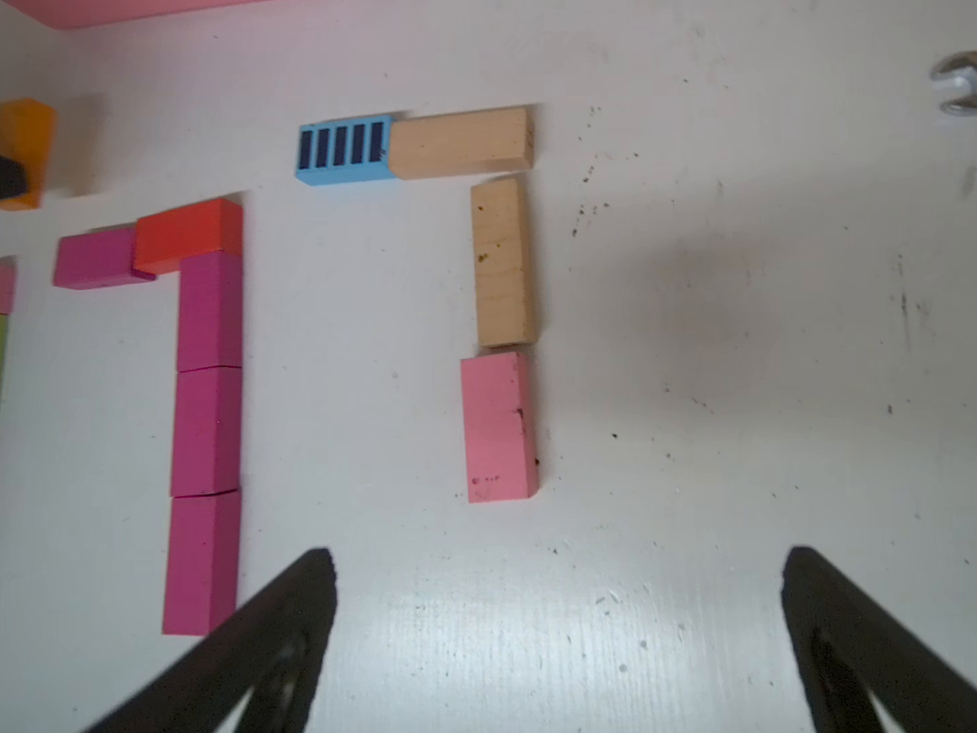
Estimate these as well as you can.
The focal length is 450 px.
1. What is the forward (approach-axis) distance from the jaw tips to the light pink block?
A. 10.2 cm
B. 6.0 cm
A
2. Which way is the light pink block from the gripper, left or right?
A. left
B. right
A
